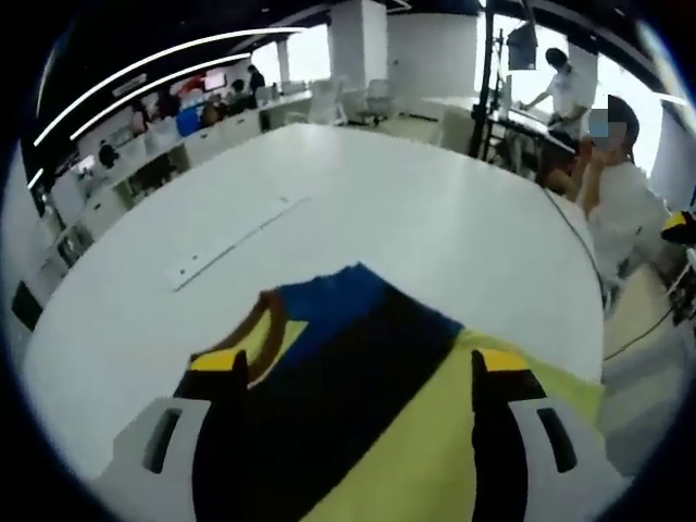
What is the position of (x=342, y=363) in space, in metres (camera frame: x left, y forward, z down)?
(0.015, 0.200, 0.102)

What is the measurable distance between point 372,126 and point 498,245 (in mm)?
3606

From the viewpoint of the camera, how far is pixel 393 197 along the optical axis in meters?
0.41

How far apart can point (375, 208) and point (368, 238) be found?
8.0 centimetres

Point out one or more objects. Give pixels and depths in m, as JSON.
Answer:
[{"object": "brown-trimmed collar", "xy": [266, 327], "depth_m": 0.230}, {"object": "table", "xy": [414, 219], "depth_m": 0.359}, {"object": "garment", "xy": [360, 401], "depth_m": 0.173}, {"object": "pale strip", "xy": [235, 238], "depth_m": 0.344}]

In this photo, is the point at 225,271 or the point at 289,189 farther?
the point at 289,189

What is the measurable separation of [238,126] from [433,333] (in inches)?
91.69

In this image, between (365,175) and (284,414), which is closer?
(284,414)

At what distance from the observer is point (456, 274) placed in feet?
0.91

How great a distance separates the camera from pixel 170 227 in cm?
39.1

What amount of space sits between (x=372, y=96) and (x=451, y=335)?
12.261 feet

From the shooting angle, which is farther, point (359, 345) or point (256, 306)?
point (256, 306)

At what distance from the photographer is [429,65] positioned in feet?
10.34

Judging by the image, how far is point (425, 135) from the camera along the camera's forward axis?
3.21 meters

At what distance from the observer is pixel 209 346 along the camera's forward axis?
0.692 feet

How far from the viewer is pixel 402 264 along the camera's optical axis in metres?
0.29

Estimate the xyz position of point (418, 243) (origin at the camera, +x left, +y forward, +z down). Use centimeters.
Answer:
(-8.6, 31.9, -1.7)

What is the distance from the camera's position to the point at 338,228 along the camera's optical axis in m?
0.35
